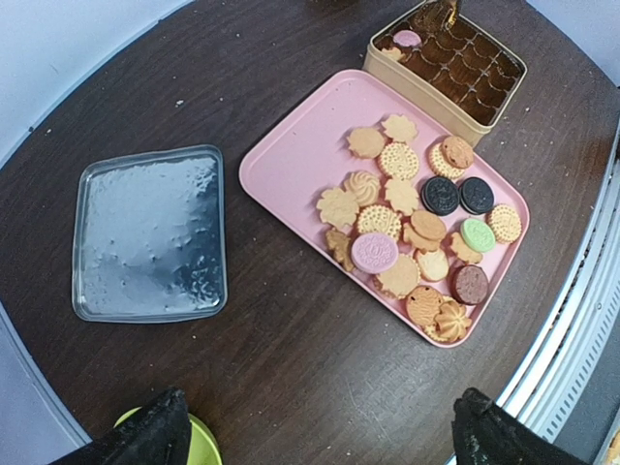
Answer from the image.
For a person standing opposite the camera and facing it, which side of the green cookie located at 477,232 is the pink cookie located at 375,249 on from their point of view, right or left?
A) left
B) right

B

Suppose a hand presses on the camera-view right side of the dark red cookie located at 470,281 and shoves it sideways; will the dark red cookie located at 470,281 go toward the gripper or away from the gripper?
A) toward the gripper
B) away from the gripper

A

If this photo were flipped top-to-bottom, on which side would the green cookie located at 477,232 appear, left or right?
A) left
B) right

B

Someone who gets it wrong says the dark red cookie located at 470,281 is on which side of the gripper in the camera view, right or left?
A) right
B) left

B

